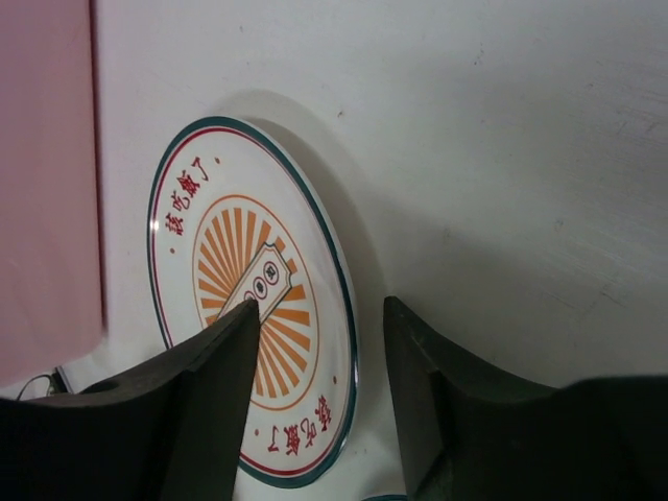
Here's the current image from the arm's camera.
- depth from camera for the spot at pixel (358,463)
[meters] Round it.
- 0.18 m.
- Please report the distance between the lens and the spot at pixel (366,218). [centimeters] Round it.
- 15 cm.
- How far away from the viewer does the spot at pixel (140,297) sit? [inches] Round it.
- 13 in.
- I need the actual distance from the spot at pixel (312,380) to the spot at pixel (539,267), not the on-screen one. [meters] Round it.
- 0.11 m.
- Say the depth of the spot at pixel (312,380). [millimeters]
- 188 mm.
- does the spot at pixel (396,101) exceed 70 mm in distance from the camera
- Yes.
